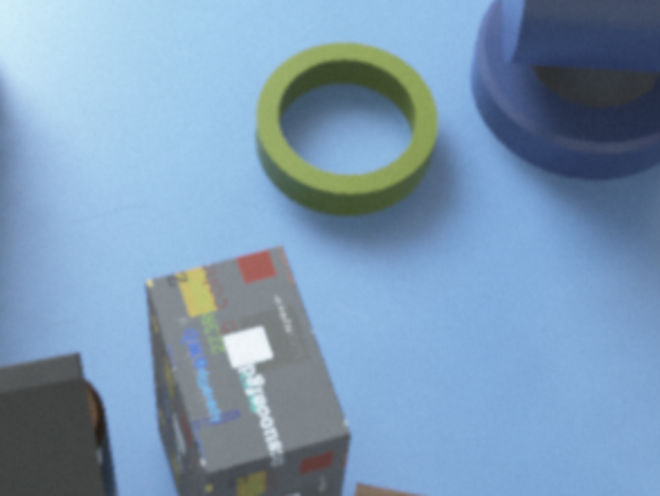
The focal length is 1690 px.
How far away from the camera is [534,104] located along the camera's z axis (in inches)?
36.39

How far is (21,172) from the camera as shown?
3.040 ft

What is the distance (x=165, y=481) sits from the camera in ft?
2.76

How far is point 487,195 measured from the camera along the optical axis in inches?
36.83

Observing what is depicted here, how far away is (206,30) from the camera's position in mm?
982
